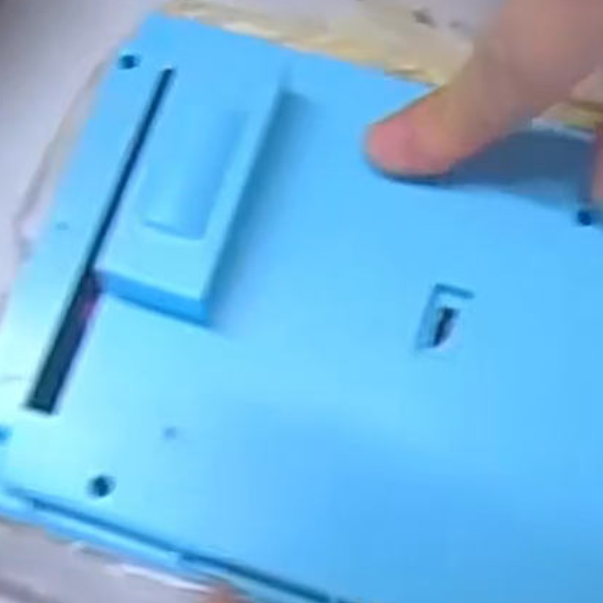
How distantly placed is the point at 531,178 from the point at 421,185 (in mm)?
25

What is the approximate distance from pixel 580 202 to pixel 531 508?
7.1 cm

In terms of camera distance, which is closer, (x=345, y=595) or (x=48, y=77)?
(x=345, y=595)

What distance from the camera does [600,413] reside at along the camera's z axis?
249 mm

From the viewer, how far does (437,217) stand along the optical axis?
0.264 meters

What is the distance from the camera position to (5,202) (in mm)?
324

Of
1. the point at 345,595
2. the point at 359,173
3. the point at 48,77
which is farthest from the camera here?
the point at 48,77

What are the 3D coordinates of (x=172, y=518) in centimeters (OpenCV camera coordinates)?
(-2.7, 4.6, 24.1)

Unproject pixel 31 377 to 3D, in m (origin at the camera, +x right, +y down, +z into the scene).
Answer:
(-0.059, 0.017, 0.250)

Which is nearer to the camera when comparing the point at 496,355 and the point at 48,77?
the point at 496,355

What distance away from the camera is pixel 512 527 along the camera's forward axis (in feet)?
0.797

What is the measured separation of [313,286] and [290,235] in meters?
0.013

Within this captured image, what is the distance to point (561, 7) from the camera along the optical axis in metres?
0.207

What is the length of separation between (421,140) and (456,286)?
3.4cm

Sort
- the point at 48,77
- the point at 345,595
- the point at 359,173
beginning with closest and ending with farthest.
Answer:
the point at 345,595, the point at 359,173, the point at 48,77

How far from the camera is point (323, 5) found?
13.61 inches

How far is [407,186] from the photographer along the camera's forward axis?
0.265 meters

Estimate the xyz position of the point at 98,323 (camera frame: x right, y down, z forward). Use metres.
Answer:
(-0.045, 0.005, 0.253)

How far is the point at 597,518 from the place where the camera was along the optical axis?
0.243 m

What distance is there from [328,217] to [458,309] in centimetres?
3.6

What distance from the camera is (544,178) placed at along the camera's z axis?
0.867 ft
